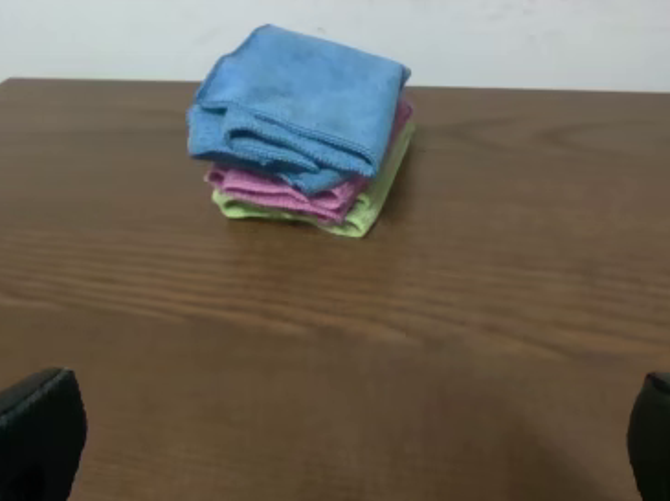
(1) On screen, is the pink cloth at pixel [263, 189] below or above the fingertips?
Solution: The pink cloth at pixel [263, 189] appears above the fingertips in the picture.
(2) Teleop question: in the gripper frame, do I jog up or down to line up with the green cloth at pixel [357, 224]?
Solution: In the gripper frame, pointing straight at the green cloth at pixel [357, 224] requires the gripper to move down.
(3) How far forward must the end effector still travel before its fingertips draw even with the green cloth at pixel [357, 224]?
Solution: I'd say 281 mm.
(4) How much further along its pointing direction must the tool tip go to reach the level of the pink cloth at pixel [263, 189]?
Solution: 281 mm or so.
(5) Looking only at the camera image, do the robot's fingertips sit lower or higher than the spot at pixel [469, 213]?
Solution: In the camera image, the robot's fingertips appear lower than the spot at pixel [469, 213].
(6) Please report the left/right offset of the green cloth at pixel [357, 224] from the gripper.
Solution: For the green cloth at pixel [357, 224]: 3 mm right.
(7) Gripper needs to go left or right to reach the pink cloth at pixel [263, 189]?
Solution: Confirmed: left.
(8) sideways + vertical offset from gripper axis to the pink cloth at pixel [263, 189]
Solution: The sideways and vertical offset from the gripper's axis to the pink cloth at pixel [263, 189] is 58 mm left and 100 mm down.
